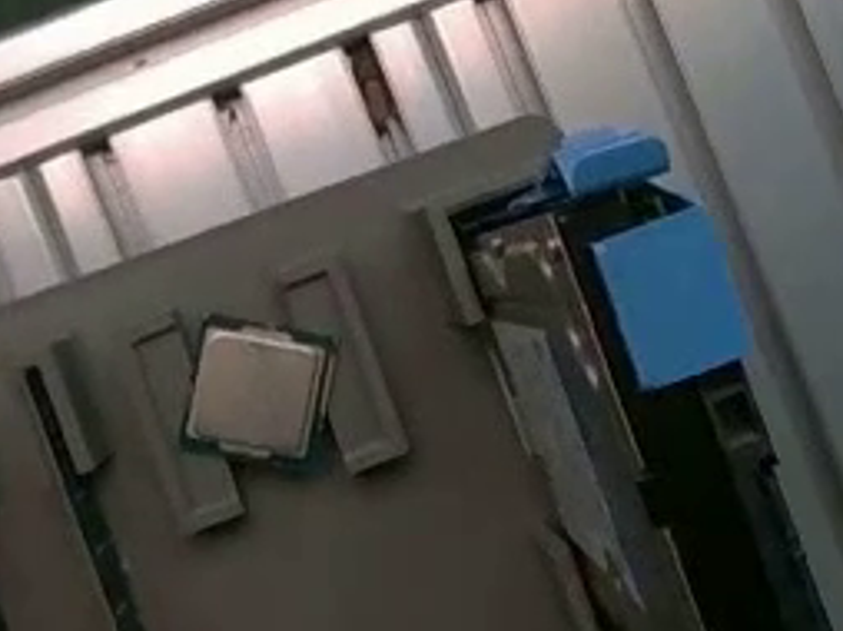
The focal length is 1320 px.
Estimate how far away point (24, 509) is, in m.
0.359
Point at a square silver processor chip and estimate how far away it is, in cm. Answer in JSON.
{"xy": [260, 390], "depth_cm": 35.2}
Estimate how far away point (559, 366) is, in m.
0.255
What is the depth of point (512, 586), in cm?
36.2
